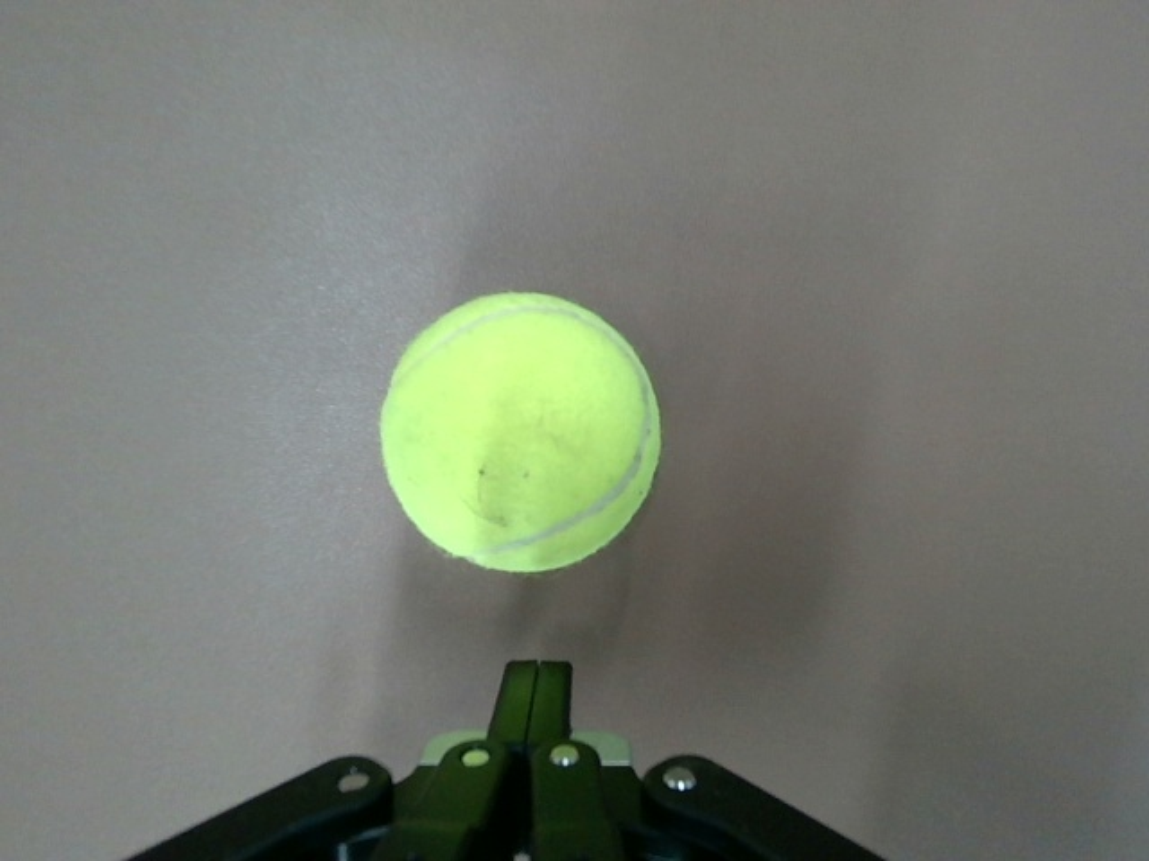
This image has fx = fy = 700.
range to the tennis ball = 14.6cm
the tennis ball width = 6.4cm
